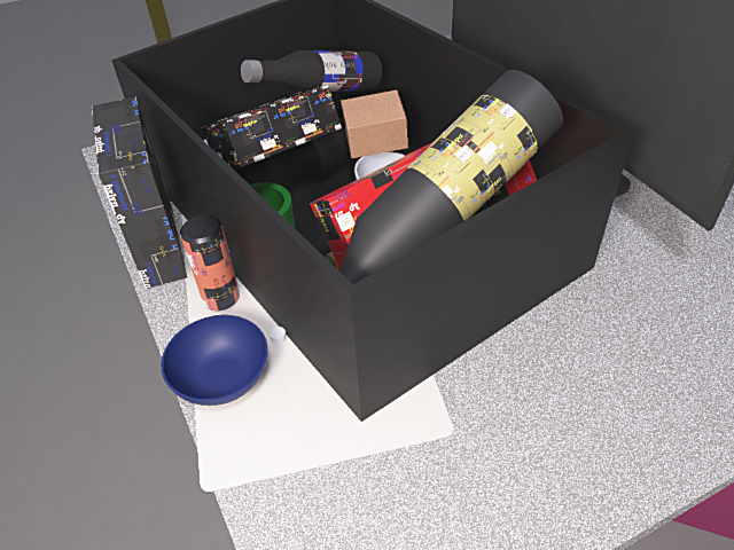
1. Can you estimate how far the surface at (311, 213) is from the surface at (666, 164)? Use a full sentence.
The Euclidean distance from the surface at (666, 164) to the surface at (311, 213) measures 49.9 centimetres.
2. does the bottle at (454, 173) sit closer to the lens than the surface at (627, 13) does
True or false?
True.
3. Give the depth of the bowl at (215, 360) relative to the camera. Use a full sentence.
Measured from the camera, the bowl at (215, 360) is 82.9 centimetres away.
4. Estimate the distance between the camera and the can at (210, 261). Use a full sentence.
The distance between the camera and the can at (210, 261) comes out to 82.2 centimetres.
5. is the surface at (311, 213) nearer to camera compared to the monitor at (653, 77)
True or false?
False.
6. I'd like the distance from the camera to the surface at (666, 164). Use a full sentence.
The surface at (666, 164) has a depth from the camera of 84.3 centimetres.
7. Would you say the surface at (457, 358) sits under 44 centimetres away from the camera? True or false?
False.
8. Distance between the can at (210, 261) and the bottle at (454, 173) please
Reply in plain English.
Straight-line distance, the can at (210, 261) to the bottle at (454, 173): 33.0 centimetres.
